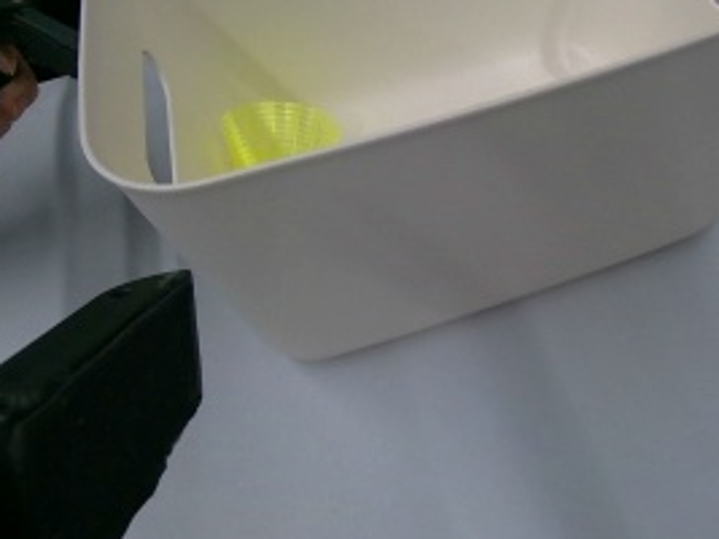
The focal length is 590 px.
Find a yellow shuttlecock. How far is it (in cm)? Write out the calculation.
Position in the image: (273, 130)
Endpoints: (228, 140), (327, 115)
Span in the image = sqrt((327 - 228)**2 + (140 - 115)**2) = 102 px
Real span ~ 5.3 cm
Depth = focal length * real span / span in the image = 590 * 5.3 / 102 = 30.7 cm
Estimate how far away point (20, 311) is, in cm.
31.7
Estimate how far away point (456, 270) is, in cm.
23.7
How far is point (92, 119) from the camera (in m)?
0.178
